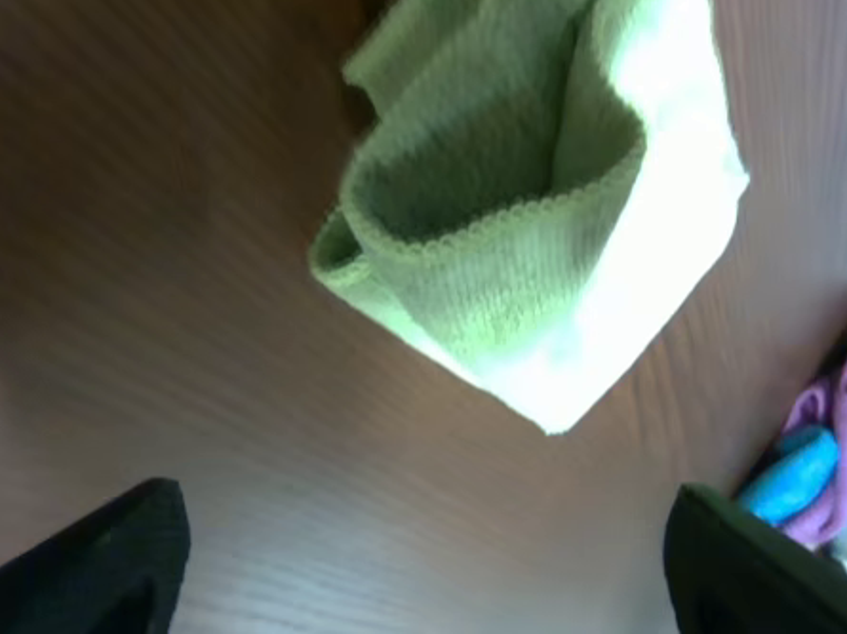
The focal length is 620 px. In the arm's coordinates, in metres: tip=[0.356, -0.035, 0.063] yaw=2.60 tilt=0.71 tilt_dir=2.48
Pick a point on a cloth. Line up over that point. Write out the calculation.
Cloth: pixel (522, 237)
Spot straight below the gripper: (209, 312)
Gap right in the picture ≈ 0.042 m
Gap up in the picture ≈ 0.027 m
Picture right, in the arm's axes = (cos(yaw), sin(yaw)) = (cos(2.60), sin(2.60)) = (-0.857, 0.516)
Picture up, in the arm's axes = (-sin(yaw), cos(yaw)) = (-0.516, -0.857)
Move = gap right × picture right + gap up × picture up = 0.042 × (-0.857, 0.516) + 0.027 × (-0.516, -0.857) = (-0.050, -0.001) m
Target = tip + move = (0.356, -0.035) + (-0.050, -0.001) = (0.306, -0.036) m
Distance to move = √((-0.050)² + (-0.001)²) = 0.050 m
Lined up to begin with (within 0.02 m)? 0.050 ≥ 0.02, so no
